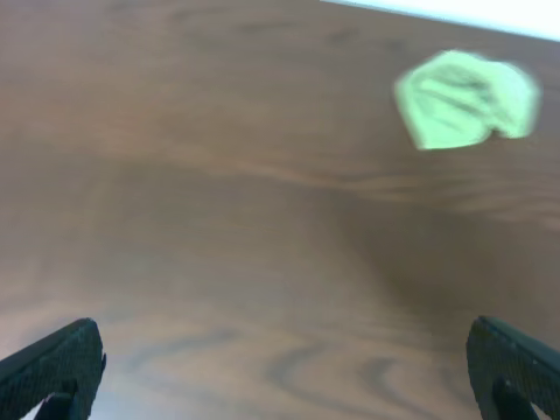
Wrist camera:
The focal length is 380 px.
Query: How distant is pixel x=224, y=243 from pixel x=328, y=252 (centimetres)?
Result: 11.6 cm
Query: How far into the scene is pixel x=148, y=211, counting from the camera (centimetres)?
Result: 42.6 cm
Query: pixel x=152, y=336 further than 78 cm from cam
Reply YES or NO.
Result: NO
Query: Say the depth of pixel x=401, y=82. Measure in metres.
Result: 0.542 m
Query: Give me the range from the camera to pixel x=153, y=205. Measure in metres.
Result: 0.429 m
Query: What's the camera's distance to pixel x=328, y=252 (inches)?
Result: 16.7 in
